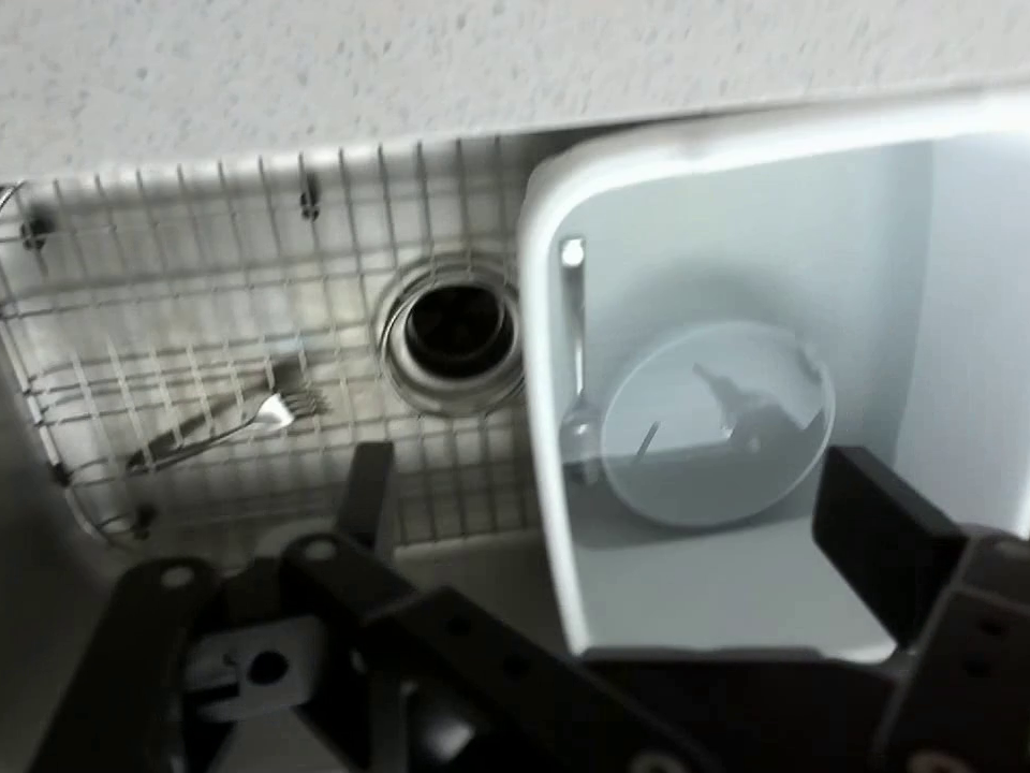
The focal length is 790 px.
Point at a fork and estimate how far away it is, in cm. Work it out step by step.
Location: (292, 404)
Edges: (127, 467), (322, 394)
Span in pixels = sqrt((322 - 127)**2 + (467 - 394)**2) = 208 px
True span ~ 17.1 cm
Depth = focal length * true span / span in pixels = 790 * 17.1 / 208 = 64.9 cm
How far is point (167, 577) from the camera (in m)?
0.104
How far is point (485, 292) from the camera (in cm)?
62.2
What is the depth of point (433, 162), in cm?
57.0
